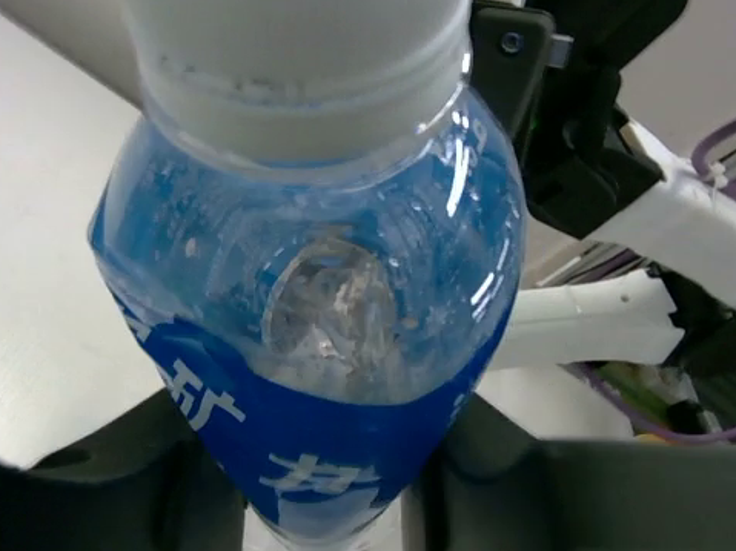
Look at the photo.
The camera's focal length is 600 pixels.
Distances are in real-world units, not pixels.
distance from the spot at pixel column 291, row 369 to the spot at pixel column 235, row 204? Roughly is fine. Reply in plain English.

Going straight from the spot at pixel column 291, row 369 to the spot at pixel column 235, row 204 covers 2cm.

Determine whether the spot at pixel column 661, row 356 is positioned at a distance of less than 30cm from the camera. Answer yes or no.

No.

Find out if the spot at pixel column 669, row 72 is farther than 100cm from the camera
Answer yes or no.

No.

At what distance from the camera does the spot at pixel column 517, row 120 appear? Roughly is fine. Reply in plain English.

The spot at pixel column 517, row 120 sits 20cm from the camera.

Camera-to-spot at pixel column 235, row 204 range? Roughly is fine. Reply in plain English.

The distance from the camera to the spot at pixel column 235, row 204 is 7cm.

If you measured straight from the spot at pixel column 669, row 72 to the spot at pixel column 517, row 120 with a ruler, what would you get? Roughly is fine. Reply in plain English.

The spot at pixel column 517, row 120 lies at a distance from the spot at pixel column 669, row 72 of about 54cm.

dist the spot at pixel column 112, row 230 to the spot at pixel column 661, row 356? Roughly is fine. Reply in plain English.

A string stretched from the spot at pixel column 112, row 230 to the spot at pixel column 661, row 356 would measure 48cm.

